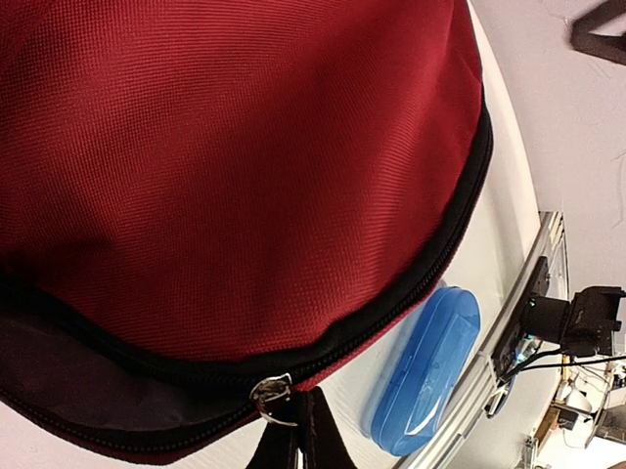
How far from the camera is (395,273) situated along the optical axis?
0.316 feet

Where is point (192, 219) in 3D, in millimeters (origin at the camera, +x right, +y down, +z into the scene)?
(-34, -3, 96)

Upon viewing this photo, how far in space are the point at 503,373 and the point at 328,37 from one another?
0.458 metres

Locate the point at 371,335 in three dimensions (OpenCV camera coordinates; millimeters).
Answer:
(19, 30, 89)

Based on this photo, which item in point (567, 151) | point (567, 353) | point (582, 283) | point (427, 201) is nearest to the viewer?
point (427, 201)

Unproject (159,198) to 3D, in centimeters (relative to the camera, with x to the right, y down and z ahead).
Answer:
(-4.4, -0.9, 9.5)

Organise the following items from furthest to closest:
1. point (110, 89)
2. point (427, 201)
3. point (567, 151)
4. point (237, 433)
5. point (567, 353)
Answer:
point (567, 151)
point (567, 353)
point (237, 433)
point (427, 201)
point (110, 89)

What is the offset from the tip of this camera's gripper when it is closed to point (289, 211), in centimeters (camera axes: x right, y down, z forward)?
(-0.5, -5.7, 0.1)

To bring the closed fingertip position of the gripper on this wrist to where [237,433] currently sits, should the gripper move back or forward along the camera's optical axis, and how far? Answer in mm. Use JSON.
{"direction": "forward", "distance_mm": 95}

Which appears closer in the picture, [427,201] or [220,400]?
[220,400]

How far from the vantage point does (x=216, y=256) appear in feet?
0.304

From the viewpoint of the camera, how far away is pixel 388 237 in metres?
0.095

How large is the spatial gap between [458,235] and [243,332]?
3.09 inches

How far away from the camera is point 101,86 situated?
0.244 feet

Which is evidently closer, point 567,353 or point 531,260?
point 567,353

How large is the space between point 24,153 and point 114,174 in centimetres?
2.9

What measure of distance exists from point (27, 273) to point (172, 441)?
0.232 ft

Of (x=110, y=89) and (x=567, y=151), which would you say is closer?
(x=110, y=89)

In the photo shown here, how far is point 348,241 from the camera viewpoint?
0.291ft

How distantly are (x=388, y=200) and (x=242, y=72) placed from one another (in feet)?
0.202

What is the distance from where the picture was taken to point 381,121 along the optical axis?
0.327ft

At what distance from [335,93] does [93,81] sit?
7.5 centimetres

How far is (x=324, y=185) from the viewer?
9.5 centimetres

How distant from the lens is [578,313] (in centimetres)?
31.1

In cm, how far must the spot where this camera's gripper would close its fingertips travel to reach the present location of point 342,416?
17.7

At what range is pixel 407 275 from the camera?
97 millimetres

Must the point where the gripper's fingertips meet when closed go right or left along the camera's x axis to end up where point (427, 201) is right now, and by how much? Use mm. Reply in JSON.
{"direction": "right", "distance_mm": 41}
